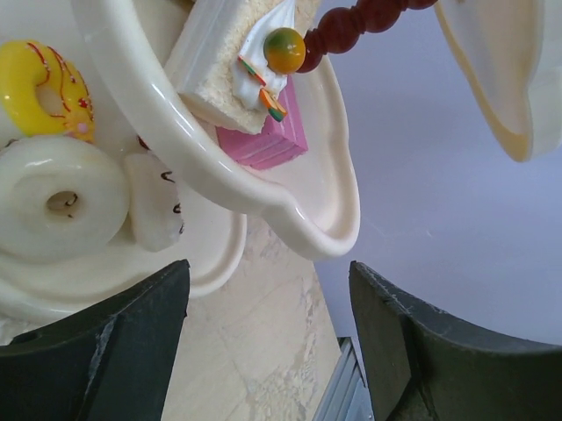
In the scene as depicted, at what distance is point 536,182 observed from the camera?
0.404 meters

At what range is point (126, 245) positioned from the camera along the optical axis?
241 mm

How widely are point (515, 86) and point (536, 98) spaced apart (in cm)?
1.2

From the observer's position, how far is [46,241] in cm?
17.6

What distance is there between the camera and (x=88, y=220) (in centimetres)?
18.7

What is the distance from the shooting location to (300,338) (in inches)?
17.59

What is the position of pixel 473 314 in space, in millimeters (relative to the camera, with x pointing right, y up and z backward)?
(266, -144, -482)

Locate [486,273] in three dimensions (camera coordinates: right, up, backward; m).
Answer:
(0.270, -0.081, -0.457)

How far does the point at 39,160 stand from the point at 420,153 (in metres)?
0.411

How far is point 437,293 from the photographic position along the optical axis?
19.41 inches

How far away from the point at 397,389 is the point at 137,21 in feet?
0.422

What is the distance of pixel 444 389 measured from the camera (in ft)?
0.200

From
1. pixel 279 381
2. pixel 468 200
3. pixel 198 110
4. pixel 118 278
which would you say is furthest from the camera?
pixel 468 200

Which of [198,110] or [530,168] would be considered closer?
[198,110]

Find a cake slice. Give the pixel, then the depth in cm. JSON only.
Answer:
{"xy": [224, 74], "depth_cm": 10.3}

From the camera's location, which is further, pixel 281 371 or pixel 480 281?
pixel 480 281

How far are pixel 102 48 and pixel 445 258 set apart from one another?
476 mm

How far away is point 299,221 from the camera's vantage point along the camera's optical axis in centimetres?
16.5
